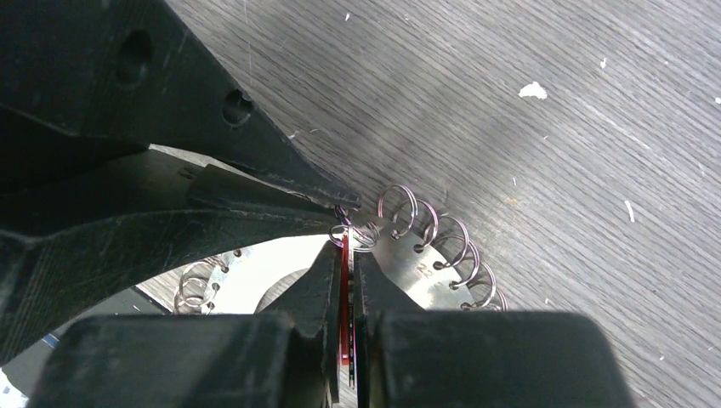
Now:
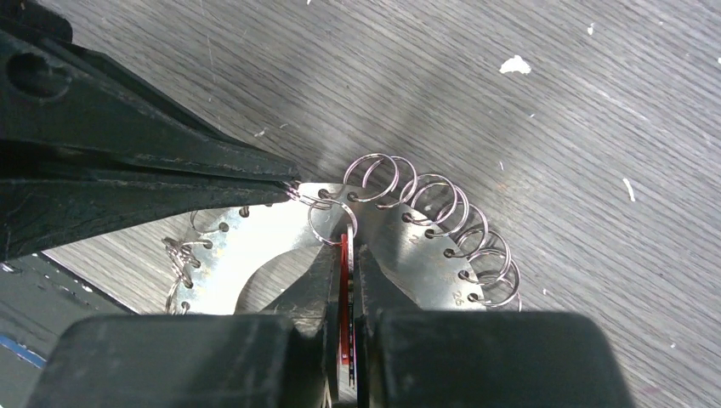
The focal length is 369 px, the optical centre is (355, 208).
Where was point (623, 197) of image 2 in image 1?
[624, 218]
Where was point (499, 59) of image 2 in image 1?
[519, 84]
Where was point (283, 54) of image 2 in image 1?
[319, 65]
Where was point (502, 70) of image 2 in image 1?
[521, 94]
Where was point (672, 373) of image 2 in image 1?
[660, 384]
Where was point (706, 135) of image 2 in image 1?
[702, 166]
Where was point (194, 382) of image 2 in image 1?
on the gripper
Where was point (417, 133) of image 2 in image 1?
[439, 146]
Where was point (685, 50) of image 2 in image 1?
[686, 88]
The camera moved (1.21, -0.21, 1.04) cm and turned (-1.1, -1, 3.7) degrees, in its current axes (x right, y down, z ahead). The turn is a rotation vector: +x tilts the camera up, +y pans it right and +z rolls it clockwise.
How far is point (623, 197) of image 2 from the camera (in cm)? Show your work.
Same point in image 1: (624, 218)
Lens distortion: small
Without the rotation = (624, 218) rotated by (1.1, 1, -3.7) degrees = (634, 193)
Shift in x = 634 - 623 = 11 px
Pixels from centre = 634 - 355 = 279 px
Depth = (focal length * move right - pixels from centre * move ahead) / shift = (369 * 1.21 - 279 * 1.04) / 11 = (446.49 - 290.16) / 11 = 156.33 / 11 = 14.2 cm
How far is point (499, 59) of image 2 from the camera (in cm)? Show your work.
Same point in image 1: (519, 84)
Lens distortion: small
Without the rotation = (519, 84) rotated by (1.1, 1, -3.7) degrees = (519, 64)
Shift in x = 519 - 499 = 20 px
Pixels from centre = 519 - 355 = 164 px
Depth = (focal length * move right - pixels from centre * move ahead) / shift = (369 * 1.21 - 164 * 1.04) / 20 = (446.49 - 170.56) / 20 = 275.93 / 20 = 13.8 cm
